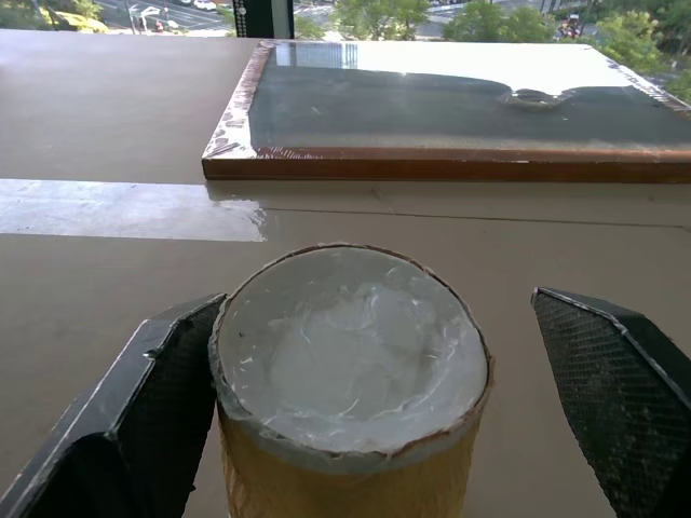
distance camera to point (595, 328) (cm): 7.6
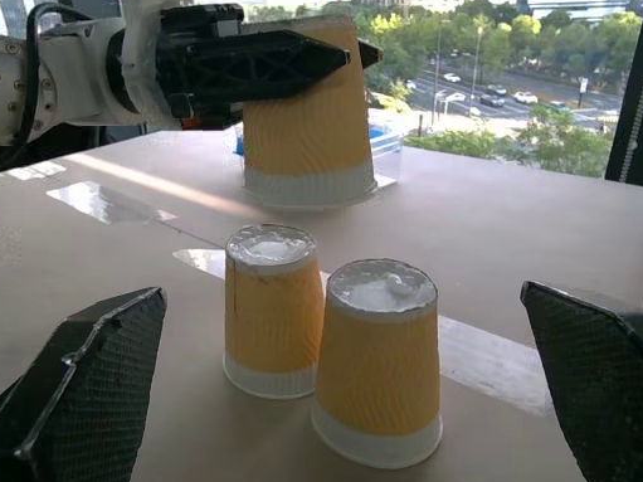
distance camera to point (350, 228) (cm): 48.9
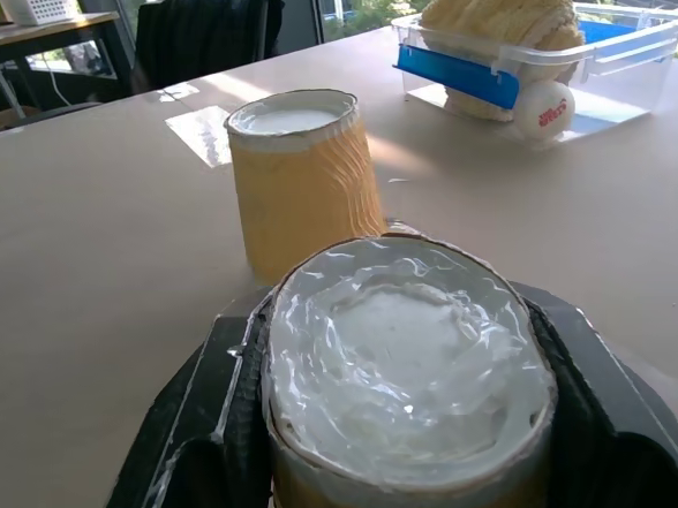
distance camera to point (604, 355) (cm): 6.5
